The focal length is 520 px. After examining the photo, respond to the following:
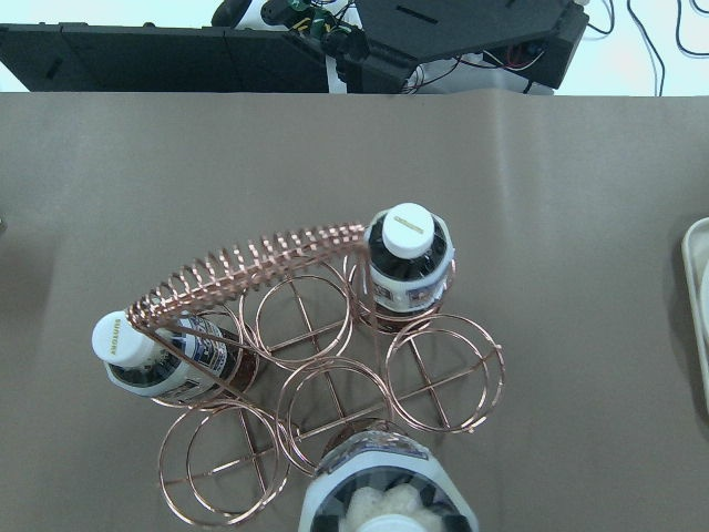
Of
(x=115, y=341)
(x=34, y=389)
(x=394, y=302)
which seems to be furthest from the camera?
(x=34, y=389)

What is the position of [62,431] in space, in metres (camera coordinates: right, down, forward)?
(-0.277, 0.154, 0.488)

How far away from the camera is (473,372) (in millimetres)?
492

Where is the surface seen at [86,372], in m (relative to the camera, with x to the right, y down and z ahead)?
(-0.262, 0.102, 0.504)

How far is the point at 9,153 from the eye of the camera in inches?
22.90

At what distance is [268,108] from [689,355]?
0.51 m

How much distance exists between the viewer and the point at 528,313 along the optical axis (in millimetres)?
507

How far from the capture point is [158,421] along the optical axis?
1.599 feet

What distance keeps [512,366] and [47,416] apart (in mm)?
448

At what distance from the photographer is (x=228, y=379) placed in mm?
403

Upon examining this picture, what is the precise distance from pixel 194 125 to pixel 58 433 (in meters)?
0.35

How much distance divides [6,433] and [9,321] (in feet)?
0.36

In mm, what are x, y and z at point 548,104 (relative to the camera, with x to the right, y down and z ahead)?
(218, -185, 579)

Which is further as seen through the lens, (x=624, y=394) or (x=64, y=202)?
(x=64, y=202)

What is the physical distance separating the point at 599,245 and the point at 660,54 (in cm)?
38.7

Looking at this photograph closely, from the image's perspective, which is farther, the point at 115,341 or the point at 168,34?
the point at 168,34

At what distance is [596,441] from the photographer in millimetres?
469

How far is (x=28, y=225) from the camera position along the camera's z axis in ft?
1.82

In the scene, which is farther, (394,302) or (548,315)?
(548,315)

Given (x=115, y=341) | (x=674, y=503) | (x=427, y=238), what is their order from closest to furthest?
1. (x=115, y=341)
2. (x=427, y=238)
3. (x=674, y=503)

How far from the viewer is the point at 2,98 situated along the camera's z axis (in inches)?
23.81

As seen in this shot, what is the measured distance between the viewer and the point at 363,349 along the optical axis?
19.77 inches

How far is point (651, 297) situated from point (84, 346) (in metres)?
0.56
